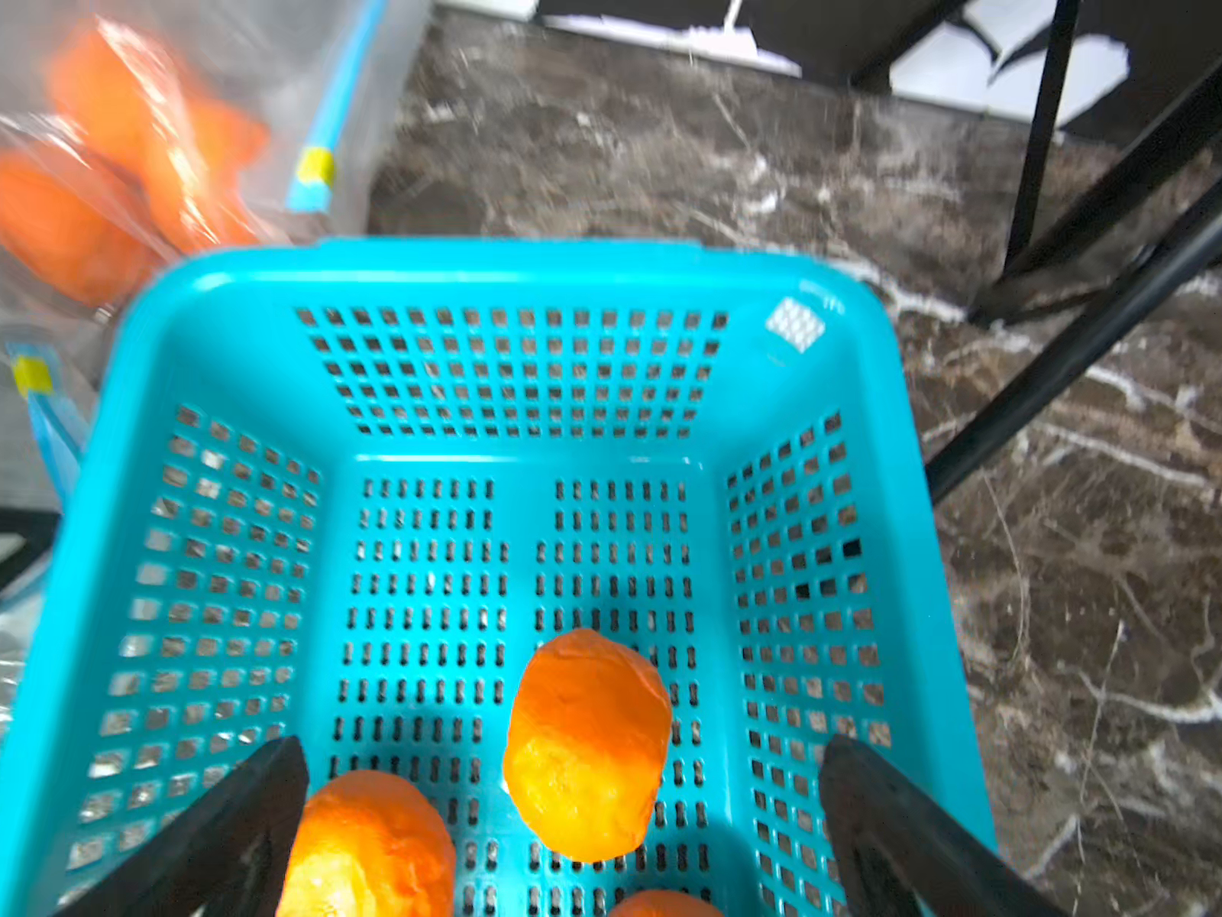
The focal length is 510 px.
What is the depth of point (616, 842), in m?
0.167
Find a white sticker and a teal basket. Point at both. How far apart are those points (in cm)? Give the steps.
White sticker: at (793, 323), depth: about 18.7 cm
Teal basket: at (507, 254), depth: about 18.1 cm
Difference across the image: about 10.6 cm
Depth difference = 18.7 - 18.1 = 0.6 cm
Total distance = sqrt(difference across the image^2 + depth difference^2) = sqrt(10.6^2 + 0.6^2) = 10.6 cm
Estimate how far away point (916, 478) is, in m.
0.157
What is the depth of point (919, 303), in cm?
30.5
